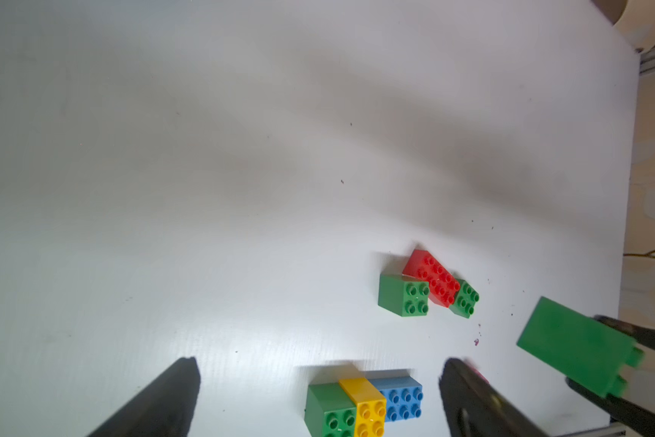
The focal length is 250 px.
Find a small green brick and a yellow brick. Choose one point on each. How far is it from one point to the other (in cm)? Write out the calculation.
Small green brick: pixel (403, 292), depth ≈ 24.0 cm
Yellow brick: pixel (362, 393), depth ≈ 23.2 cm
Gap in the image plane ≈ 9.4 cm
Depth gap = 24.0 − 23.2 = 0.8 cm
Distance = √(gap in the image plane² + depth gap²) = √(9.4² + 0.8²) = 9.4 cm
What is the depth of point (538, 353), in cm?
15.5
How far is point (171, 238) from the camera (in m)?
0.19
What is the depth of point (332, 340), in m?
0.25
